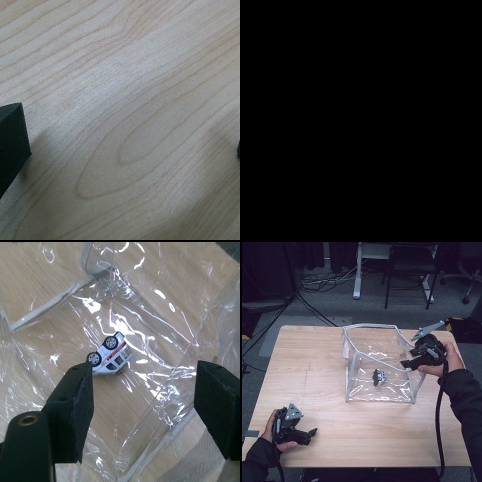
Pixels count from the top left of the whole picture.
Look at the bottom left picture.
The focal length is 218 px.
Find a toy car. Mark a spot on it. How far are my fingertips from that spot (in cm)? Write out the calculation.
Where the fingertips would meet: pixel (144, 374), depth ≈ 11.2 cm
Toy car: pixel (111, 357), depth ≈ 25.0 cm
Forward = object depth − fingertip depth = 25.0 − 11.2 = 13.8 cm
Right of the fingertips ≈ -2.6 cm
Down from the fingertips ≈ -1.1 cm
Straight-line distance = √(forward² + right² + down²) = √(13.8² + (-2.6)² + (-1.1)²) = 14.1 cm
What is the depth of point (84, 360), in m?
0.288
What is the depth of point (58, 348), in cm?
29.0
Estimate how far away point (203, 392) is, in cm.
9.1
